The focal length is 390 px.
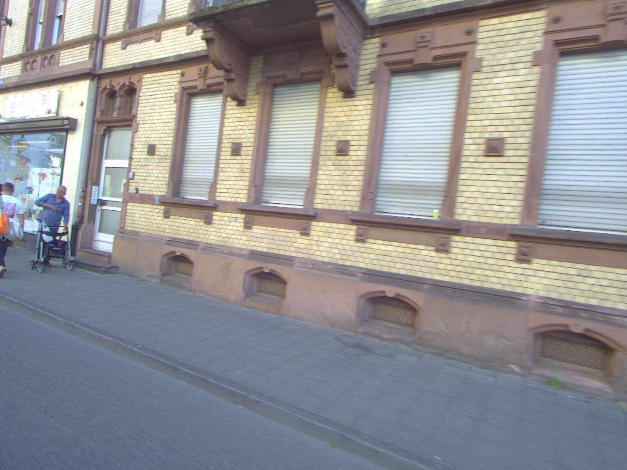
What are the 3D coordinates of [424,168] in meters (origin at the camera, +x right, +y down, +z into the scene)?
(1.61, -0.93, 5.64)

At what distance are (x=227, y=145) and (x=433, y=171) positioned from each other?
3883 mm

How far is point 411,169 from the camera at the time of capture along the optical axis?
5726 millimetres

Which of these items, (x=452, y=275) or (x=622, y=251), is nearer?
(x=622, y=251)

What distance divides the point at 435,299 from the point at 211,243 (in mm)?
4345

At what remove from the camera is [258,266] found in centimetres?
668

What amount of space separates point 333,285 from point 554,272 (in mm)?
2910

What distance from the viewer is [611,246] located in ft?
14.0

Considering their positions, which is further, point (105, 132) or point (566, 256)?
point (105, 132)

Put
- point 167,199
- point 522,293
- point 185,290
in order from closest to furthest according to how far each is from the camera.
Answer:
point 522,293 → point 185,290 → point 167,199

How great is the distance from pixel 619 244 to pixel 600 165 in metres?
0.99

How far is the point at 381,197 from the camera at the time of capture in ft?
19.6

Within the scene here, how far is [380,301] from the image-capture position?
579 centimetres

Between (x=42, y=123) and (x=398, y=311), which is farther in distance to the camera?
(x=42, y=123)

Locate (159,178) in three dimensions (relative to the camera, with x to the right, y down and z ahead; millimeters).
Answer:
(-3285, -1156, 8335)

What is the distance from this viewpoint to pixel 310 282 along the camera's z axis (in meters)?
6.13

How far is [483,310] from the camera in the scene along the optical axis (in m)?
4.84

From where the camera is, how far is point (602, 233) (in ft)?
15.0

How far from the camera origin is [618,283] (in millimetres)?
4246

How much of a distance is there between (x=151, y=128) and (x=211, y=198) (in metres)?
2.44

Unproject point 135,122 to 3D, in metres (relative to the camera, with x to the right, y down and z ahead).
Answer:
(-4.03, -2.44, 8.86)

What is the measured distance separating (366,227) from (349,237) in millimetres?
323

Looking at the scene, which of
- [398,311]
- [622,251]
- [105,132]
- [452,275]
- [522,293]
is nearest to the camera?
[622,251]
